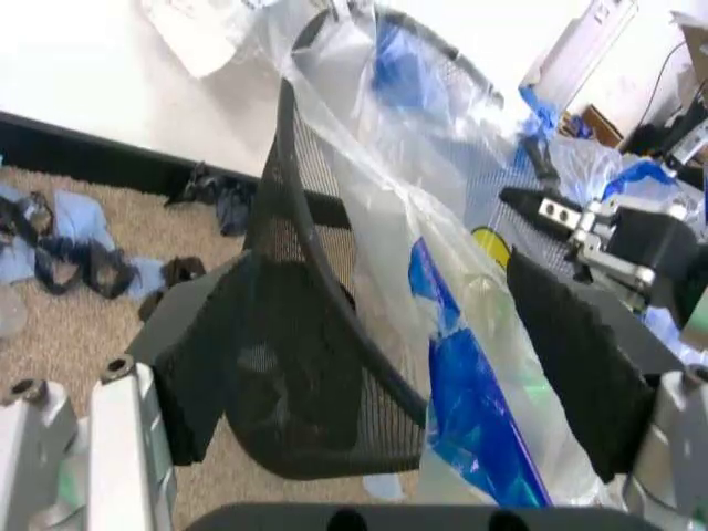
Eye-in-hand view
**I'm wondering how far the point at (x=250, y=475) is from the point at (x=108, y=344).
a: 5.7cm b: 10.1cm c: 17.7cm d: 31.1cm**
c

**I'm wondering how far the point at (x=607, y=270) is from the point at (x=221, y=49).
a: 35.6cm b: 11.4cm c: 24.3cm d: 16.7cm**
a

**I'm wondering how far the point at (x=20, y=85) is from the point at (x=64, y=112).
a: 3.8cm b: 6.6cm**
a

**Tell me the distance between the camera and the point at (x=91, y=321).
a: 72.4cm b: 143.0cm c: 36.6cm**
c

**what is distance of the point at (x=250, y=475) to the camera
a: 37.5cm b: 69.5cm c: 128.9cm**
a

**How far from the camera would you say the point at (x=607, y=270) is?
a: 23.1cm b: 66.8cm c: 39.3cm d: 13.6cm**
a

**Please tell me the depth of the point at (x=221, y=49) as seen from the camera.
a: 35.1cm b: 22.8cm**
a

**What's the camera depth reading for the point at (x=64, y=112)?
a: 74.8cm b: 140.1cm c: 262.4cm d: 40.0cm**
d

